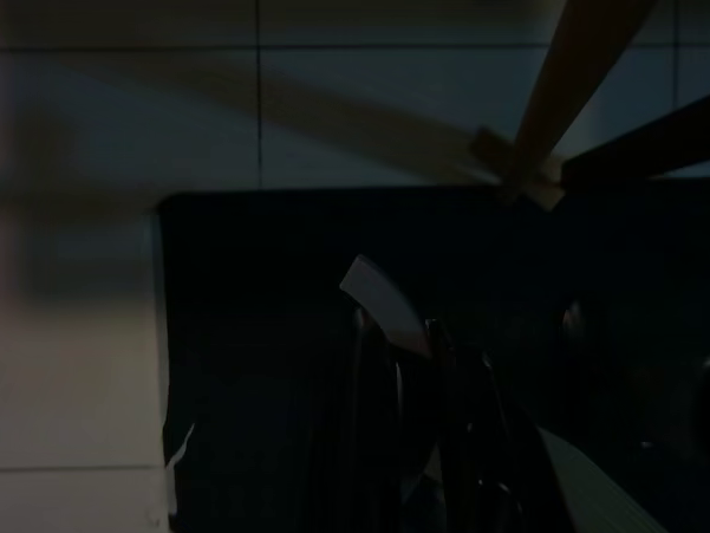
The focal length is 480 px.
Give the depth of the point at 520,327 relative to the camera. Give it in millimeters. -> The point at 520,327 sits about 671 mm away.
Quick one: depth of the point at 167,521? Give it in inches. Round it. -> Its depth is about 25 in.
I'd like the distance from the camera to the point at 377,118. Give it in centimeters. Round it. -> It's about 67 cm away.
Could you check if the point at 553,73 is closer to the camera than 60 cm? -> yes
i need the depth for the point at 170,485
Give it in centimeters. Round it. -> Roughly 63 cm.
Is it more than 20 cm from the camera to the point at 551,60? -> yes
